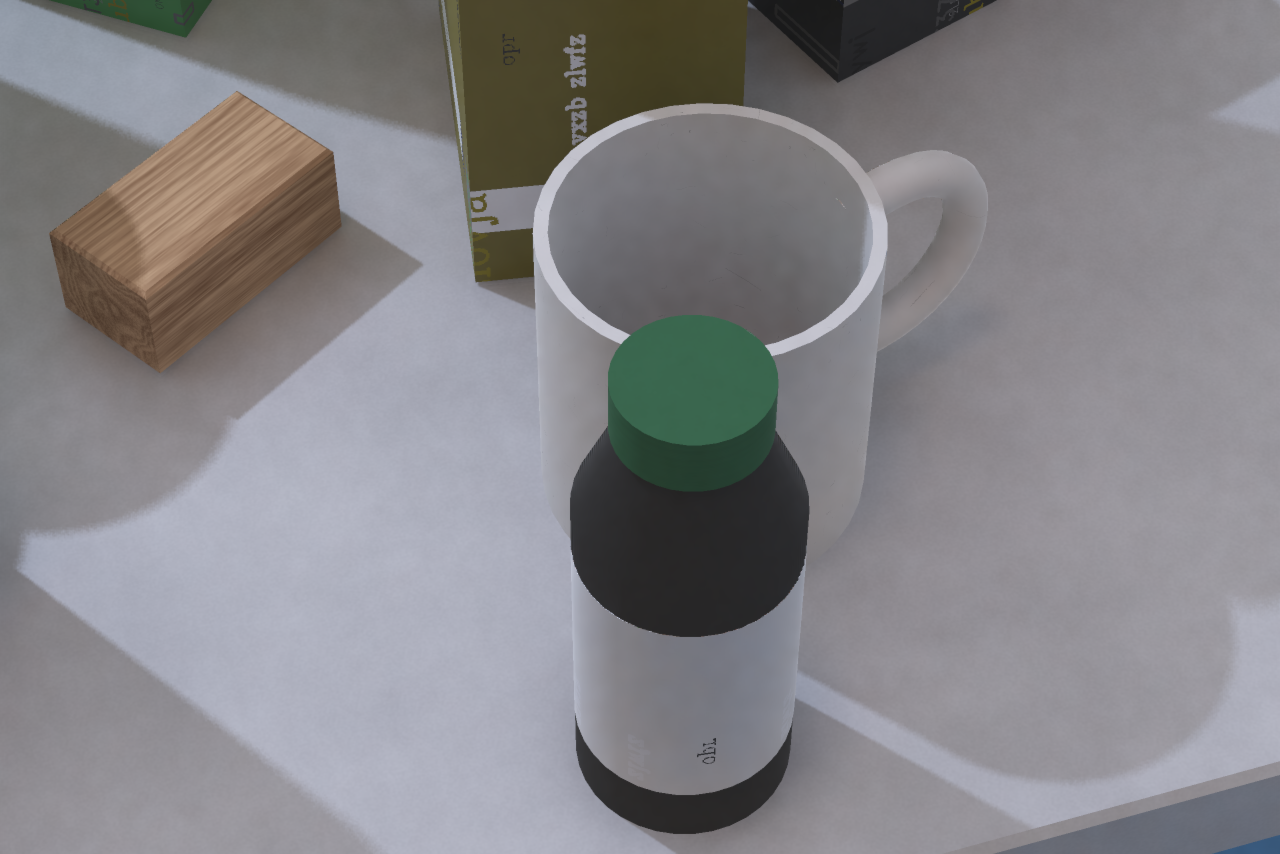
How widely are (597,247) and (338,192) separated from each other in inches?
3.88

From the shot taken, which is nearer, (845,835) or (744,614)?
(744,614)

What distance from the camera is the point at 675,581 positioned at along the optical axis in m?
0.520

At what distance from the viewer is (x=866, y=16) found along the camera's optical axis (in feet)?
2.324

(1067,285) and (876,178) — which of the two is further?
(1067,285)

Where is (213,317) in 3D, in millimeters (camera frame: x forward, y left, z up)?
(664, 98, 25)

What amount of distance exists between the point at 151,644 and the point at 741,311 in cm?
15.1

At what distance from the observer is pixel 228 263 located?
0.658 m

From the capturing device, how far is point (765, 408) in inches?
19.83

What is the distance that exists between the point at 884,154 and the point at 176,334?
178 millimetres

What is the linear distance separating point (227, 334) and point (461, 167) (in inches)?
2.77

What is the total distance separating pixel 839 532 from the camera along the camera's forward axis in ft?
2.067

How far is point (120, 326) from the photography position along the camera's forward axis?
0.657 metres

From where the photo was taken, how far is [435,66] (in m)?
0.724

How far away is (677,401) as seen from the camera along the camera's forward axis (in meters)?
0.505

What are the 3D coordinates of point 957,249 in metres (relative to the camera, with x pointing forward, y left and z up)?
(0.635, -0.070, 0.039)

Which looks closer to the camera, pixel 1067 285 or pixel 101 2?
pixel 1067 285

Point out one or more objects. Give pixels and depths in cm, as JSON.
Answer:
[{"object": "block", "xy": [197, 230], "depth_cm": 65.1}]
